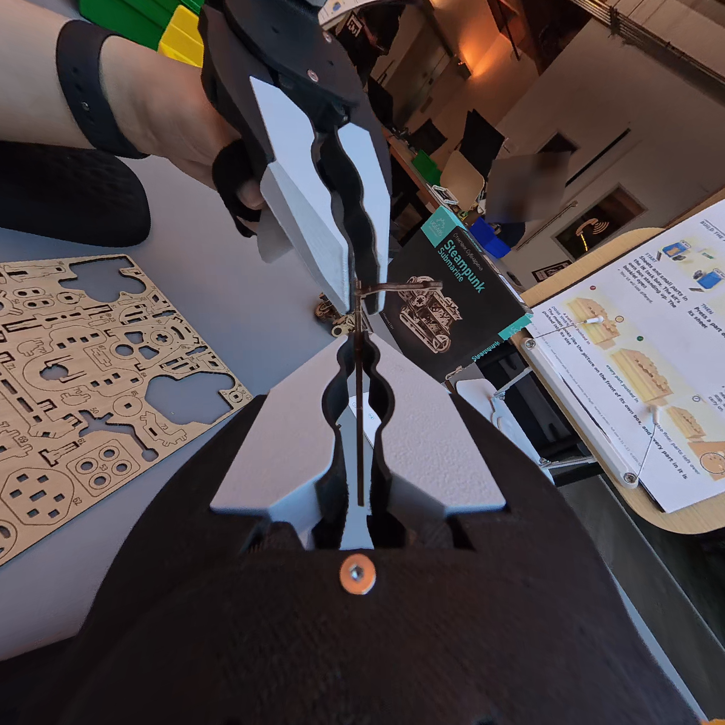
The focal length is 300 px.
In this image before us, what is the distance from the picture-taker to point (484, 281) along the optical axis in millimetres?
382

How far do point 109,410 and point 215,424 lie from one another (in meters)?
0.06

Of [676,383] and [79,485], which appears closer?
[79,485]

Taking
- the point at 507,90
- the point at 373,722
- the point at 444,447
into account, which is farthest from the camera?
the point at 507,90

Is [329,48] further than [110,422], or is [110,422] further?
[110,422]

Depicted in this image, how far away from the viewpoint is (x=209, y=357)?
9.99 inches

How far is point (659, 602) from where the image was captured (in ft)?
8.05

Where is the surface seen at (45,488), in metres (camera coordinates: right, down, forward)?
(-0.160, 0.064, 0.154)

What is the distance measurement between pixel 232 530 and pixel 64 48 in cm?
27.2

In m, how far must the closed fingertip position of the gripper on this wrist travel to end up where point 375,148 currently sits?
0.10

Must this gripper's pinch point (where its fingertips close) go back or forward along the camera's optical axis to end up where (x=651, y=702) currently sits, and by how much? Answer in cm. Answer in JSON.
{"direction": "back", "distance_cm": 11.2}

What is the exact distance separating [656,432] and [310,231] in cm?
46.1

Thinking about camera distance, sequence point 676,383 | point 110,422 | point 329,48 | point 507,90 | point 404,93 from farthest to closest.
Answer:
1. point 404,93
2. point 507,90
3. point 676,383
4. point 110,422
5. point 329,48

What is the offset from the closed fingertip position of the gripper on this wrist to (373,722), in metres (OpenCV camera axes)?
(0.003, 0.057, -0.116)

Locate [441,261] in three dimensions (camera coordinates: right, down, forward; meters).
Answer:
(0.108, -0.139, 0.418)

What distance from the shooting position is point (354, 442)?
0.31 metres

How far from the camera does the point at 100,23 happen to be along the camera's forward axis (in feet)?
1.52

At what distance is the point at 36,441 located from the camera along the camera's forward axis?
161mm

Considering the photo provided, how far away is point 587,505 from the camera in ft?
8.60

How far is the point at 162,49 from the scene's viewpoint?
422 millimetres

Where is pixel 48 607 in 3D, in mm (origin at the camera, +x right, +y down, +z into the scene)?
(-140, 109, 135)

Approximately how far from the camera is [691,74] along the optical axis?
3167 mm

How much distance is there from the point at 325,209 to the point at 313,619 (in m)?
0.13

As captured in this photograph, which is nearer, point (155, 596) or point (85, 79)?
point (155, 596)

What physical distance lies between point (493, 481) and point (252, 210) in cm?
16.9

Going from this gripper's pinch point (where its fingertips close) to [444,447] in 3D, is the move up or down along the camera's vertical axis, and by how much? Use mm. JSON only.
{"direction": "down", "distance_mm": 35}

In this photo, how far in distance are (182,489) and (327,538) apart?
193 mm
